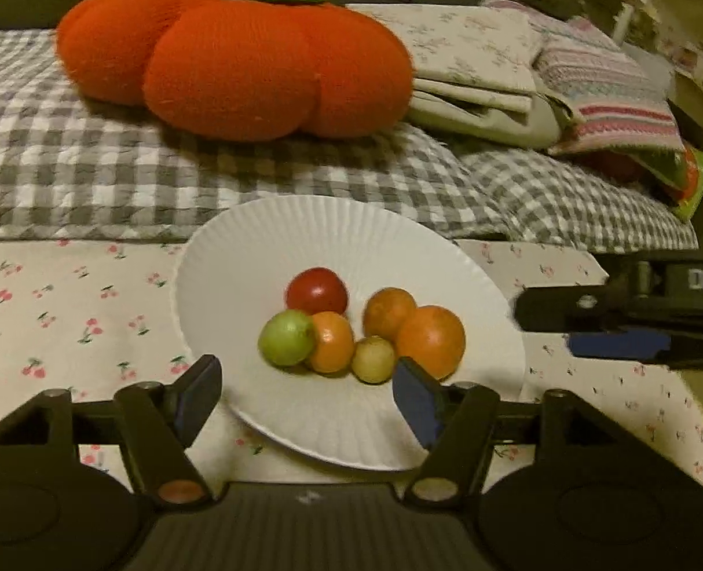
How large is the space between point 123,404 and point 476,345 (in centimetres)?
22.4

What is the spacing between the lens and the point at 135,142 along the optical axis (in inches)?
11.13

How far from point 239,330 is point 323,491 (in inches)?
6.93

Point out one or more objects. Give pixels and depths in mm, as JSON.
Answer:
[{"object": "small orange", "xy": [330, 342], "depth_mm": 229}, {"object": "white ribbed plate", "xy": [249, 244], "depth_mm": 272}]

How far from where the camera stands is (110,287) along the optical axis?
0.241 meters

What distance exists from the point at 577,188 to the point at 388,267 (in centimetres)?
37.0

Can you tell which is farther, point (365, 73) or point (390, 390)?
point (365, 73)

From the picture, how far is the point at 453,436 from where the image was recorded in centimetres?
8.1

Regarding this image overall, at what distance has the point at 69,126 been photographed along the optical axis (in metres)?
0.263

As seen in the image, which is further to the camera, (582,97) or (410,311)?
(582,97)

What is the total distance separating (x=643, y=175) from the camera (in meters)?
0.658

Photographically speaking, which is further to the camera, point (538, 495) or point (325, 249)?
point (325, 249)

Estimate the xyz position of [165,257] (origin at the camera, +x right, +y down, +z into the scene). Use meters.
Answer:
(-0.127, -0.019, 0.276)

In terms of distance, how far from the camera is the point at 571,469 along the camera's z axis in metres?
0.064

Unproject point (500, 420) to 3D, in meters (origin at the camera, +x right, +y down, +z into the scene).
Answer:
(0.035, 0.031, 0.093)

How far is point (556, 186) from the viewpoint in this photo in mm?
485

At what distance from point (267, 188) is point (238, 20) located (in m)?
0.133

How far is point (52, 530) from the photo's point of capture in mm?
43
